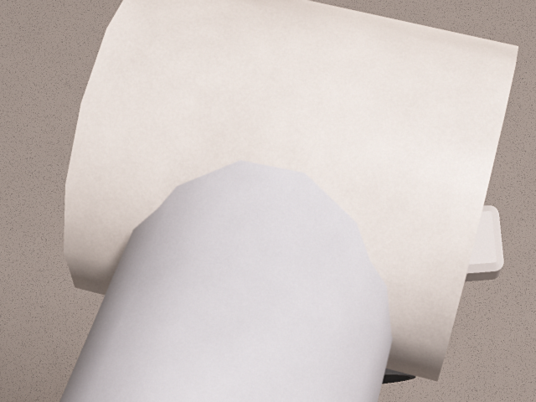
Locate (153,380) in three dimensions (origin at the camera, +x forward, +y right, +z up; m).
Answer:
(0.309, -0.028, -0.044)

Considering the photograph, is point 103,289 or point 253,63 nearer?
point 253,63

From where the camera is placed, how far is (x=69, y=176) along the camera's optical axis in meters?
0.36

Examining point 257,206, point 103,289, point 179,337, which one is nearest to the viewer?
point 179,337

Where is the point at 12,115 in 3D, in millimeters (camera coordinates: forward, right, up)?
(1820, -373, 124)

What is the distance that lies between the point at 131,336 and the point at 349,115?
8.9 centimetres

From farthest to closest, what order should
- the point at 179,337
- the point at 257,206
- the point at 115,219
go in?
the point at 115,219, the point at 257,206, the point at 179,337

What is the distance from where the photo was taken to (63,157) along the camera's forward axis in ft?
5.89

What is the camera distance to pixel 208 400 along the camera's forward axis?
0.30 m

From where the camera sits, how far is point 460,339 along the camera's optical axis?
167.3cm

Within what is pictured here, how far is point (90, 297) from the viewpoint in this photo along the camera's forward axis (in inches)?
67.91

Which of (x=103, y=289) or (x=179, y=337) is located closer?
(x=179, y=337)

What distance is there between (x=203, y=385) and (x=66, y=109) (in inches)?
60.88

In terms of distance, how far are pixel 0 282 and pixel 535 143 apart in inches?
30.45

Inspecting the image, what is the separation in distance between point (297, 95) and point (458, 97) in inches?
1.81

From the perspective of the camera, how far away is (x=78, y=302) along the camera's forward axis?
1.72 meters

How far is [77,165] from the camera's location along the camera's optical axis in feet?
1.20

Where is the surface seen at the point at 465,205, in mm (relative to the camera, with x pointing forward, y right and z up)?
(346, 55, -1)

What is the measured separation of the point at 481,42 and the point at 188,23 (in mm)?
91

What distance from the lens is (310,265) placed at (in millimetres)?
337

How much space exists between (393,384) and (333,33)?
1328 mm

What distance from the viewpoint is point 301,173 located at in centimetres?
35.2
